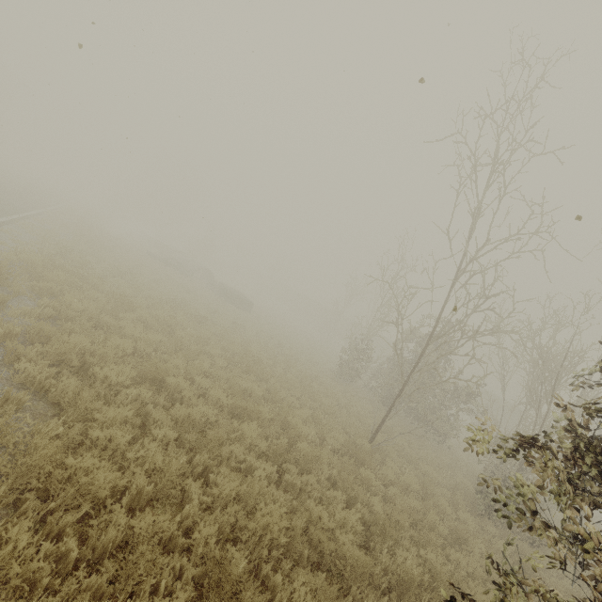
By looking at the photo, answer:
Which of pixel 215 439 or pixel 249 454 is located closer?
pixel 215 439

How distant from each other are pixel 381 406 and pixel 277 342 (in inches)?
324

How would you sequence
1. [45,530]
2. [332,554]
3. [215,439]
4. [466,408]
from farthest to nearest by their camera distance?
[466,408]
[215,439]
[332,554]
[45,530]

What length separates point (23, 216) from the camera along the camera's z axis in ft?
56.0

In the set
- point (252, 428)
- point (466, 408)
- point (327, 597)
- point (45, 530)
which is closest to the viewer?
point (45, 530)

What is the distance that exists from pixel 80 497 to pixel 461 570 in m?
7.72

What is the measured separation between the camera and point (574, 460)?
315 cm

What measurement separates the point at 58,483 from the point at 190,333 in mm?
8669

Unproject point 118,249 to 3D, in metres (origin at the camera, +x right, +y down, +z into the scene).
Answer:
(-14.24, -3.99, 23.42)

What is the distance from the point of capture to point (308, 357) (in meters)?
22.1

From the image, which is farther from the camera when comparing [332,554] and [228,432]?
[228,432]

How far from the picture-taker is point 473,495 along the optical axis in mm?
11336

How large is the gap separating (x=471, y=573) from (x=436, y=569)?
59.2 inches

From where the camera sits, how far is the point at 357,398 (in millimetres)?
18344

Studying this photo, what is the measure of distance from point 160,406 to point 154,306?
741 centimetres

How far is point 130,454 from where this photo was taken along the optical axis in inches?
182

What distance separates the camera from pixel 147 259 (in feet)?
87.8

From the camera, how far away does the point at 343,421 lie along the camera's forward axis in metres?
12.6

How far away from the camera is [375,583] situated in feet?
17.1

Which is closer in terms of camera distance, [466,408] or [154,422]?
[154,422]

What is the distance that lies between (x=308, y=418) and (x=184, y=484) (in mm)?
6614

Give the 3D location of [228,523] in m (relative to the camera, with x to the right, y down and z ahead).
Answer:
(-1.13, 3.45, 4.67)
